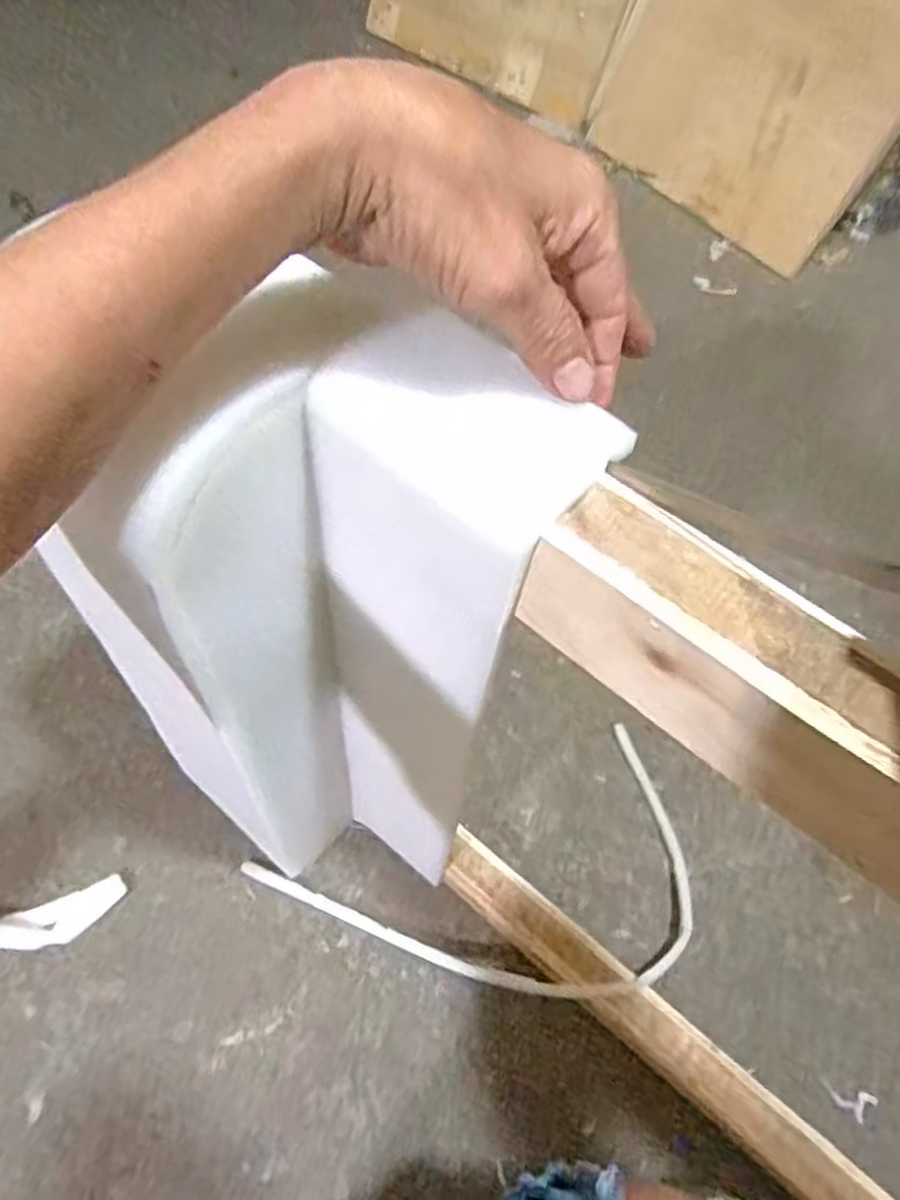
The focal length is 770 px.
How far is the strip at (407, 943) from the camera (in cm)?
70.0
